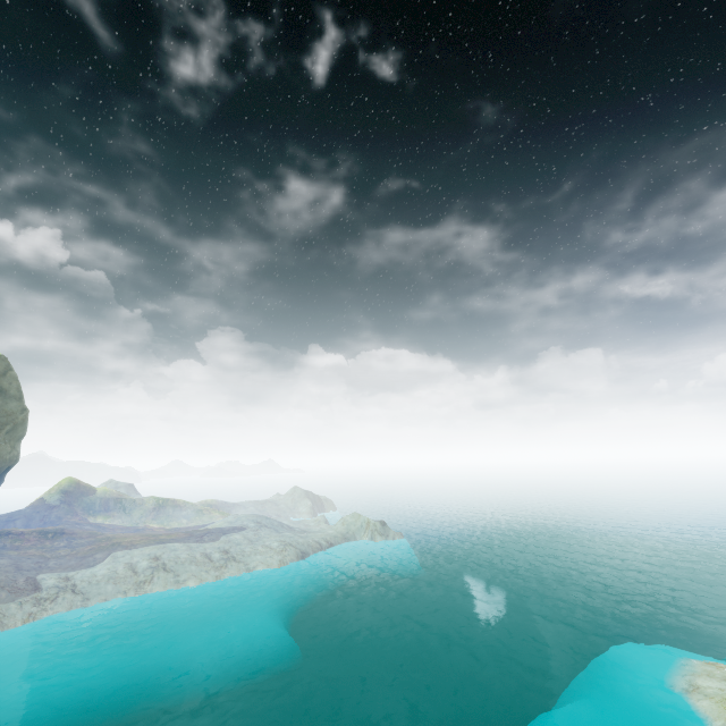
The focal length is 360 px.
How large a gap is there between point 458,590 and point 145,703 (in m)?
51.4

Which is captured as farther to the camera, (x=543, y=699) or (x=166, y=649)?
(x=543, y=699)

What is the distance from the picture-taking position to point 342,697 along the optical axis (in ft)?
111

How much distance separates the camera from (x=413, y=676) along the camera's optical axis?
37562 millimetres

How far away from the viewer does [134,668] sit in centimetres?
2677

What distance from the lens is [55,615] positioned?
31.3 meters

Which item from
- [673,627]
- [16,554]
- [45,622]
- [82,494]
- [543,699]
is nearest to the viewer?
[45,622]

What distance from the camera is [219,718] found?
26391 millimetres

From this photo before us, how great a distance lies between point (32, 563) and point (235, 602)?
67.9 feet

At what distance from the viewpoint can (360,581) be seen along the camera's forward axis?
53094 millimetres

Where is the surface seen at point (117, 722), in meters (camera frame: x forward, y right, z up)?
(24.50, -16.58, -24.23)

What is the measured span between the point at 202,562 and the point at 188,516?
27121 millimetres

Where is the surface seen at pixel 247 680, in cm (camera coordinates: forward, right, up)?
(2839, -901, -2480)

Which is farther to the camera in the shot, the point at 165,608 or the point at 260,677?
the point at 165,608

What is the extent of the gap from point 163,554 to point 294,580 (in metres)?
15.2

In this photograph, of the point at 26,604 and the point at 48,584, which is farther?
the point at 48,584

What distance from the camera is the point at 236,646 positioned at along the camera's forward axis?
29.5 m

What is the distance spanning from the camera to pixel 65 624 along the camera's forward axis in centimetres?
3080

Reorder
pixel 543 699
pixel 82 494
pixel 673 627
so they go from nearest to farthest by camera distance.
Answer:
1. pixel 543 699
2. pixel 673 627
3. pixel 82 494

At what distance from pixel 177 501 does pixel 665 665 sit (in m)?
70.6

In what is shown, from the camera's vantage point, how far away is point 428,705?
1305 inches

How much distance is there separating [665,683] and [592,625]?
35.7 meters

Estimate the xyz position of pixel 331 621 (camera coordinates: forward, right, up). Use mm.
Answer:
(45188, -3883, -32125)
